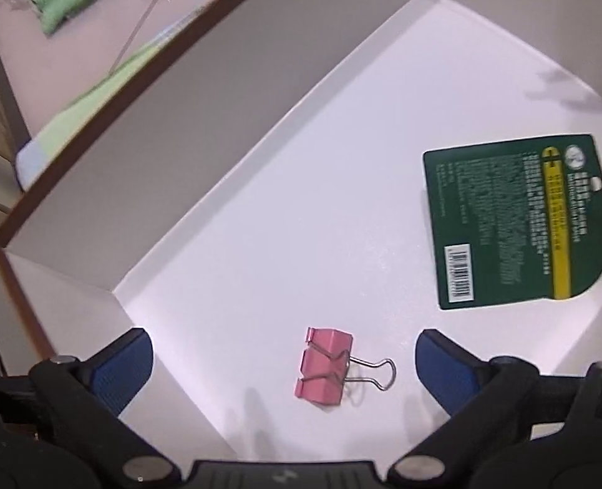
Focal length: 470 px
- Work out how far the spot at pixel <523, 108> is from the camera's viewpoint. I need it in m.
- Approx. 0.278 metres
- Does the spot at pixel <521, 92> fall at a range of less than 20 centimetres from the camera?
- No
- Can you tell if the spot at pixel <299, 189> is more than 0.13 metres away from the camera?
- Yes
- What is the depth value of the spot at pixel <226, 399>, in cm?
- Approx. 27.2 centimetres
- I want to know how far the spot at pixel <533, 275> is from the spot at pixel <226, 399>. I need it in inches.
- Approx. 7.7 inches
